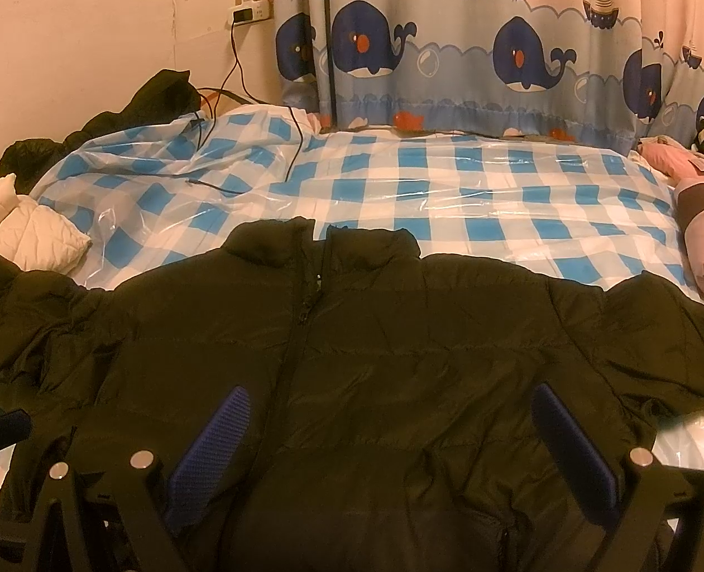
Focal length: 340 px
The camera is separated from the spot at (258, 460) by 19.6 centimeters.
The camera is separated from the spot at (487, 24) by 69.0 centimeters.
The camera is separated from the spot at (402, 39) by 75.3 centimeters.
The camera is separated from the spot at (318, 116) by 91.7 centimeters.
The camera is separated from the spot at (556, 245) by 44.8 centimeters.
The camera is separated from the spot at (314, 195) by 60.7 centimeters.
